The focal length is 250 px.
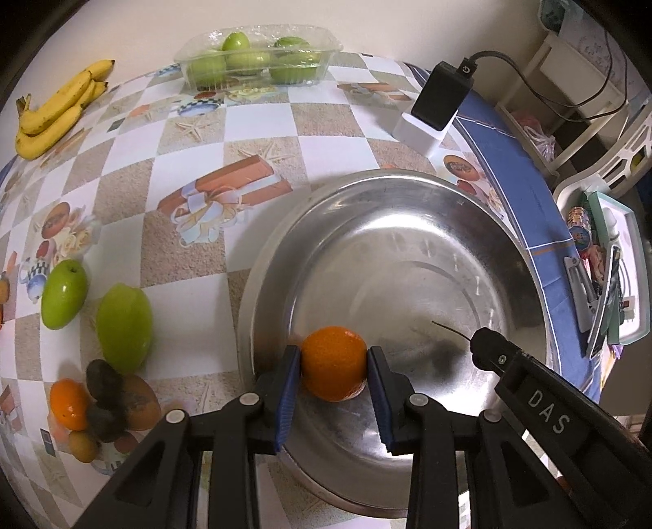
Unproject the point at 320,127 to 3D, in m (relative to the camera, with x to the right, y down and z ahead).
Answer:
(-0.010, -0.154, 0.207)

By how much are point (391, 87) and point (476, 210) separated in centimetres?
23.9

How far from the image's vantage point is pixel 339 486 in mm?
102

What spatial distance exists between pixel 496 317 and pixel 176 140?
1.087 feet

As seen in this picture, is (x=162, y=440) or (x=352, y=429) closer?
(x=162, y=440)

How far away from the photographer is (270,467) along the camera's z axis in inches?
4.79

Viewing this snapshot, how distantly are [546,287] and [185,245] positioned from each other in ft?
1.190

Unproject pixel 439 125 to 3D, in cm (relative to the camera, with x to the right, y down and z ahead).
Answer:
(10.9, -16.0, 19.5)

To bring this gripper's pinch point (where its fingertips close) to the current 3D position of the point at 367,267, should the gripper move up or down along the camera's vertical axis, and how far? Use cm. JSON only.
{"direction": "up", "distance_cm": 4.8}

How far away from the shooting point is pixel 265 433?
0.065 metres

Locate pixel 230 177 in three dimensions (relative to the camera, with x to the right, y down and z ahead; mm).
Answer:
(-79, -86, 172)

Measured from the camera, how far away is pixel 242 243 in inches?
6.28

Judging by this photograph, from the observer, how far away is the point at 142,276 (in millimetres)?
138

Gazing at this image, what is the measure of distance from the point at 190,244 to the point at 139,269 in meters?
0.044

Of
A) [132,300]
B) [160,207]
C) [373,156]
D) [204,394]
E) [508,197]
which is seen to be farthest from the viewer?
[508,197]

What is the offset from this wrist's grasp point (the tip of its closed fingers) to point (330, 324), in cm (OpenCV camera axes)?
(0.0, -1.1, 2.4)

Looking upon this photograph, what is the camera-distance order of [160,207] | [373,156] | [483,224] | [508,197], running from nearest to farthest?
1. [160,207]
2. [483,224]
3. [373,156]
4. [508,197]

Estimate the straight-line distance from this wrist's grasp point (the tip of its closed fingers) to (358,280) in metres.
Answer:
0.056

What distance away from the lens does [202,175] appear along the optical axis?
167 mm

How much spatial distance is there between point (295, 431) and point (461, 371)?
0.129 meters

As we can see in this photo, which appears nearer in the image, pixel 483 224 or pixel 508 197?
pixel 483 224

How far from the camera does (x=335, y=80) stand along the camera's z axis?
0.795 feet

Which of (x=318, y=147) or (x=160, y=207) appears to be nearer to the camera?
(x=160, y=207)

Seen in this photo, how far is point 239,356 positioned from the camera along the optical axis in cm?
11.0

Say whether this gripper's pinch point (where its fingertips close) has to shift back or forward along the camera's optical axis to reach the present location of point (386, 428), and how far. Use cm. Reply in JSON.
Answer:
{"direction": "back", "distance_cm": 6.0}

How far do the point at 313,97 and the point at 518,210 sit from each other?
0.282m

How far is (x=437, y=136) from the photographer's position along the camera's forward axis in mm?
200
